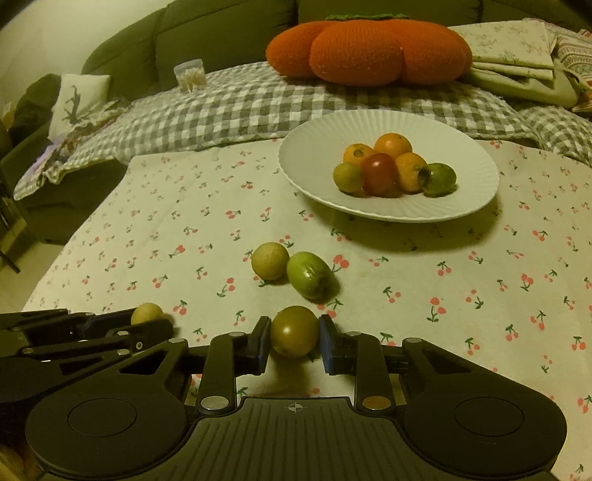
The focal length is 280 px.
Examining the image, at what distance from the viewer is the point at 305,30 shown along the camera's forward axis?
1.028 ft

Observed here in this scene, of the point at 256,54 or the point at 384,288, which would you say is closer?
the point at 384,288

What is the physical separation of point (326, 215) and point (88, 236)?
31.7 cm

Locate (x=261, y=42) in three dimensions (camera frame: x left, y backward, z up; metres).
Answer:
(0.113, -0.680, 0.680)

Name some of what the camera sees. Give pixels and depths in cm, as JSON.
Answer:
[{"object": "yellow fruit", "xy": [270, 261], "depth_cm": 18.6}, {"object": "cherry-print cloth", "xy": [444, 296], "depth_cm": 16.4}, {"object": "orange pumpkin cushion", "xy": [370, 52], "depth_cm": 27.3}, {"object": "brownish-green fruit", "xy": [294, 331], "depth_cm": 12.7}, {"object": "green fruit", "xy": [309, 275], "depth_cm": 17.3}, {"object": "white plate", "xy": [296, 148], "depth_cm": 25.9}]

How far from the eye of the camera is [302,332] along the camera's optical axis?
0.128 metres

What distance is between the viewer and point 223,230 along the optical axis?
25.3 centimetres

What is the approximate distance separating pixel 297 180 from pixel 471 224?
0.156 meters

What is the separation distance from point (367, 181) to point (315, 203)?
52mm

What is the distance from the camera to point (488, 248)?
183 mm

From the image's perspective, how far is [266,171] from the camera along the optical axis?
304mm

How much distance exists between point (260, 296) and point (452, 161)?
229 millimetres

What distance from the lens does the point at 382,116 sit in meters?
0.294

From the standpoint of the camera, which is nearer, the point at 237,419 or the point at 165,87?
the point at 237,419

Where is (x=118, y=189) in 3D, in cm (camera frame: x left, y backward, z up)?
(29.2, -37.5, 10.8)

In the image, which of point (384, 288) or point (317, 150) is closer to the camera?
point (384, 288)

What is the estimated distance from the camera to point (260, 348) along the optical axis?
0.332ft

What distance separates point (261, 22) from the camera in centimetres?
63.9
